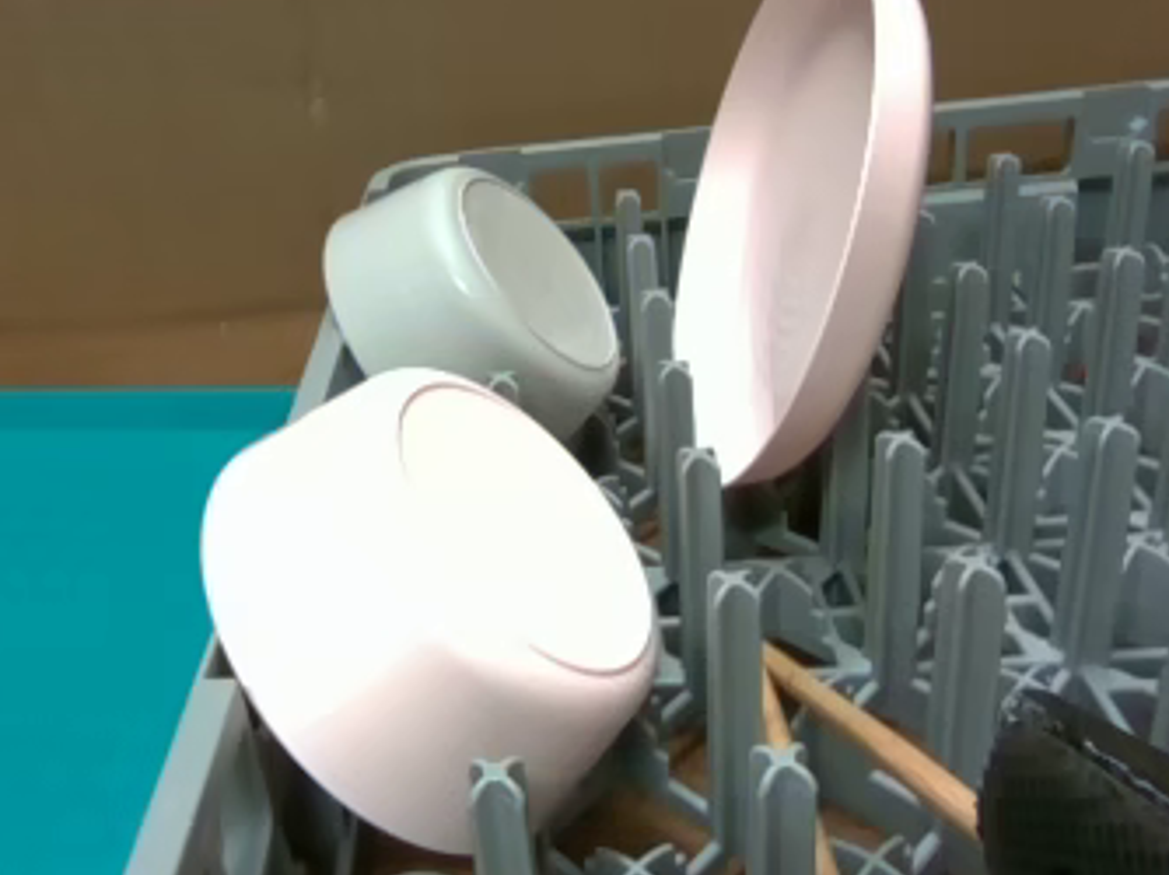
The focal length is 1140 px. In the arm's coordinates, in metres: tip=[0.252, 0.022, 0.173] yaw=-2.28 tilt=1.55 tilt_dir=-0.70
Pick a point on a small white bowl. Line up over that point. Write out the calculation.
Small white bowl: pixel (425, 579)
Going straight down, the gripper lands: below the picture
Error right in the picture ~ -0.012 m
Error up in the picture ~ 0.115 m
Picture right, in the arm's axes = (cos(yaw), sin(yaw)) = (cos(-2.28), sin(-2.28)) = (-0.651, -0.759)
Picture up, in the arm's axes = (-sin(yaw), cos(yaw)) = (0.759, -0.651)
Move = error right * picture right + error up * picture up = -0.012 * (-0.651, -0.759) + 0.115 * (0.759, -0.651) = (0.095, -0.066) m
Target = tip + move = (0.252, 0.022) + (0.095, -0.066) = (0.347, -0.044) m
Distance to move = sqrt(0.095**2 + (-0.066)**2) = 0.116 m
Lined up to begin with (within 0.02 m)? 0.116 >= 0.02, so no
